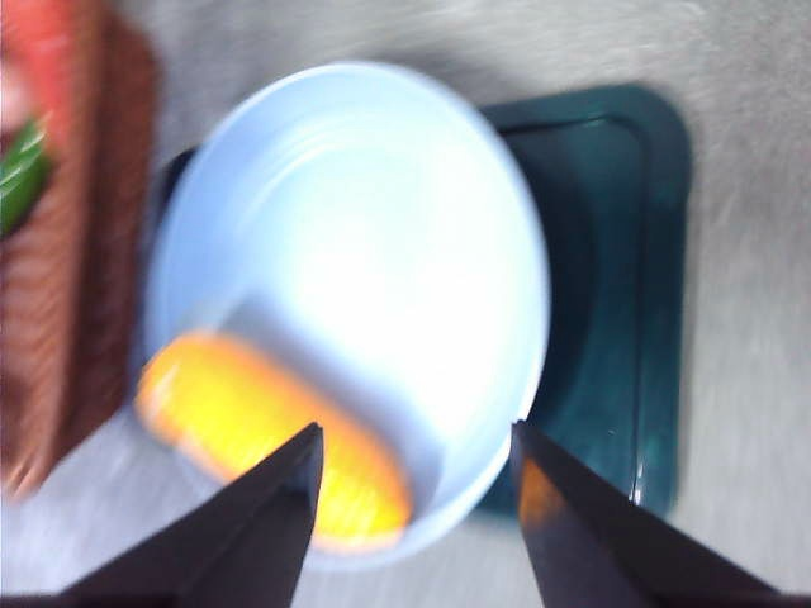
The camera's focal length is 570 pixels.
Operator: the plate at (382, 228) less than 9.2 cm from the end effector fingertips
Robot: no
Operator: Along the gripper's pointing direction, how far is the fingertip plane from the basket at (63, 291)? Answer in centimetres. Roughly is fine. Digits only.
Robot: 15
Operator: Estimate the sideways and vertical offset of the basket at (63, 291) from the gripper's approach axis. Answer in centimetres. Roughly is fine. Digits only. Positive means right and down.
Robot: (-17, 2)
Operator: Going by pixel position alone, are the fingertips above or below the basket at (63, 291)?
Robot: below
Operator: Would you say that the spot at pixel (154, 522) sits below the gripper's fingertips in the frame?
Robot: yes
